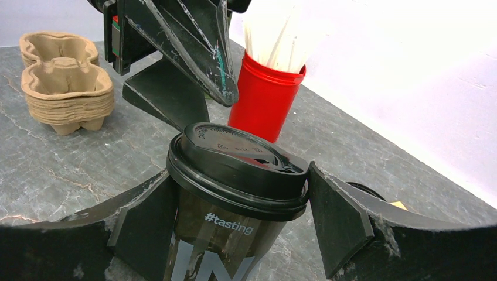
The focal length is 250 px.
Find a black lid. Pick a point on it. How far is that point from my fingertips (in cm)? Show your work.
Where the fingertips would meet: pixel (244, 169), depth: about 15.0 cm
Black lid: pixel (228, 166), depth: about 11.2 cm
Forward = object depth - fingertip depth = 11.2 - 15.0 = -3.8 cm
Right of the fingertips: about -0.7 cm
Down from the fingertips: about -0.6 cm
Distance = sqrt(forward^2 + right^2 + down^2) = sqrt((-3.8)^2 + (-0.7)^2 + (-0.6)^2) = 3.9 cm
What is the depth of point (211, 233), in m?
0.12
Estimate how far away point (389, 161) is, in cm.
54.6
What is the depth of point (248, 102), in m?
0.43
